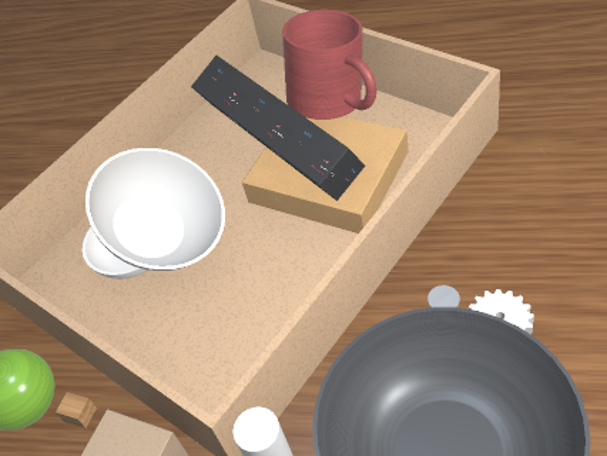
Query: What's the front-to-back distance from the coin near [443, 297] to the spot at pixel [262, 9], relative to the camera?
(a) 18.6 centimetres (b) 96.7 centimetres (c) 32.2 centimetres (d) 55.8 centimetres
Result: a
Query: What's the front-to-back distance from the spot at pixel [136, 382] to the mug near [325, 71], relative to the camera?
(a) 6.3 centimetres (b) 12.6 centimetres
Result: b
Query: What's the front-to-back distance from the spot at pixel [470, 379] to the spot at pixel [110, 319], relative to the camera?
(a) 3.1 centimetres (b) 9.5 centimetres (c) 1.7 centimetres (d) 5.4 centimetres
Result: b
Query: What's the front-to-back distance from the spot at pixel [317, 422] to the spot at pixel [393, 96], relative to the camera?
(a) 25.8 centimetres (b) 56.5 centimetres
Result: a
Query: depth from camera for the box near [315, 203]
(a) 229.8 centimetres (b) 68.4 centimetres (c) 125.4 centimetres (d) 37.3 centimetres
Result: b
